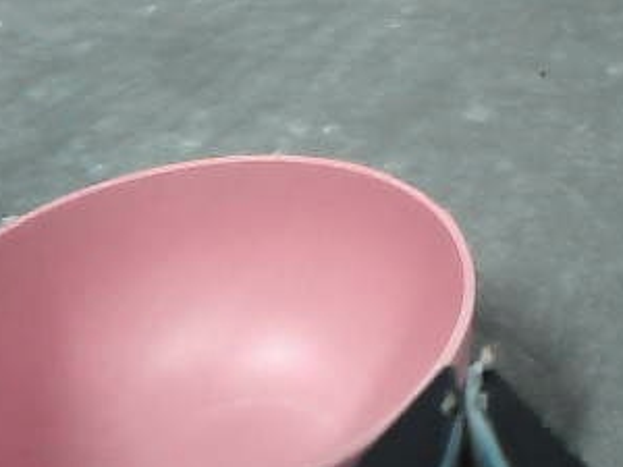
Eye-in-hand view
Say the depth of point x=121, y=370. Answer in cm. Roughly is fine. -> I'd estimate 30 cm.
Measure the straight-line distance from point x=574, y=279 to point x=171, y=349. Answer in cm. Roughly is fine. -> That's roughly 15 cm.
I'm trying to figure out how much farther back point x=30, y=183 is than point x=202, y=252. Any idea? Answer in cm. Roughly is fine. -> 16 cm farther.
If I'm looking through this camera, how far away is point x=574, y=279? Answer in cm. Roughly is fine. -> It's 35 cm away.
Give me the depth of point x=28, y=243. Answer in cm. Roughly is fine. -> It's 29 cm away.
Give me the depth of point x=273, y=194. Answer in cm. Roughly is fine. -> About 31 cm from the camera.
